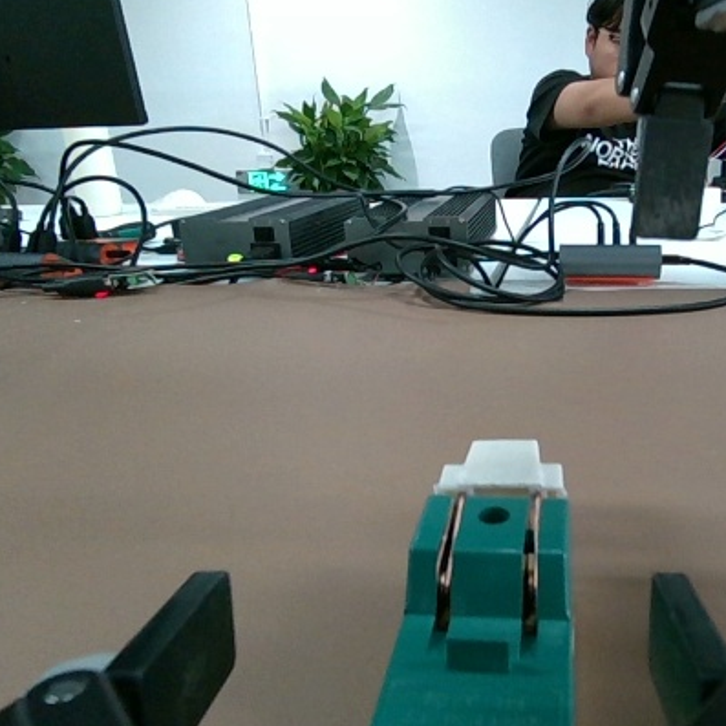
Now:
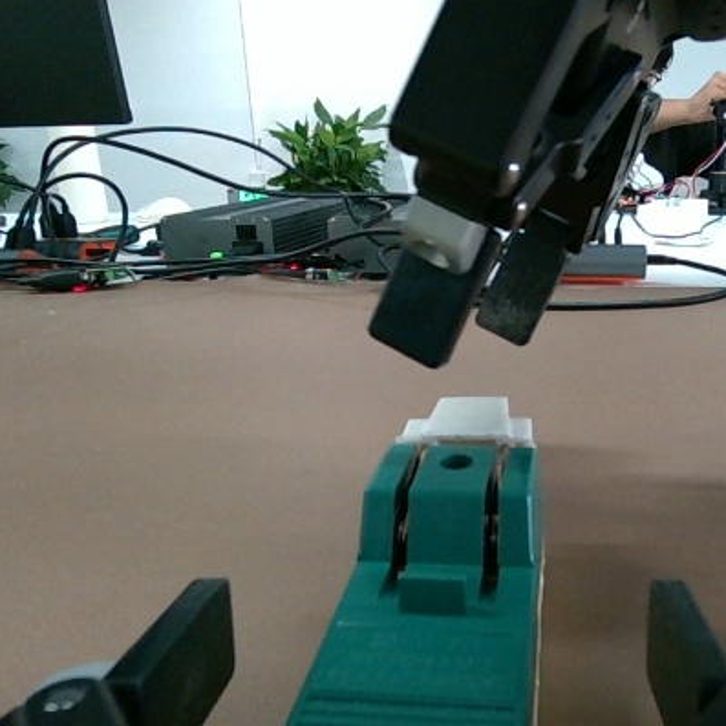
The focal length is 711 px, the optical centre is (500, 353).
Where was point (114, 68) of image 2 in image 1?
[129, 70]
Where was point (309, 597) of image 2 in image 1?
[352, 633]
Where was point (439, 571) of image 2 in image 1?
[483, 629]
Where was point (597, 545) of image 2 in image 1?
[623, 578]
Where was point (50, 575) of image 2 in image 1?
[105, 610]
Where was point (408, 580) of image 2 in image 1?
[456, 640]
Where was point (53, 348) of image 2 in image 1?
[83, 361]
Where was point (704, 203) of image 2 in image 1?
[717, 192]
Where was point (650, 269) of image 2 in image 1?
[664, 269]
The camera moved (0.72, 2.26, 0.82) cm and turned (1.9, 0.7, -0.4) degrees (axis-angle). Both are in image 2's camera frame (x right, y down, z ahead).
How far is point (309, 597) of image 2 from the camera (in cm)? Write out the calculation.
In image 1: (352, 633)
Lens distortion: small
Without the rotation = (352, 633) rotated by (-1.9, -0.7, 0.4) degrees = (339, 660)
Shift in y = 660 − 597 = 63 px
Pixels from centre = 660 − 353 = 307 px
Depth = (focal length × move down − pixels from centre × move ahead) / shift = (711 × 2.26 − 307 × 0.82) / 63 = (1606.86 − 251.74) / 63 = 1355.12 / 63 = 21.5 cm
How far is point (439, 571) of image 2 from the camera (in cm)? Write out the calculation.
In image 1: (483, 629)
Lens distortion: small
Without the rotation = (483, 629) rotated by (-1.9, -0.7, 0.4) degrees = (472, 656)
Shift in y = 656 − 571 = 85 px
Pixels from centre = 656 − 353 = 303 px
Depth = (focal length × move down − pixels from centre × move ahead) / shift = (711 × 2.26 − 303 × 0.82) / 85 = (1606.86 − 248.46) / 85 = 1358.4 / 85 = 16.0 cm
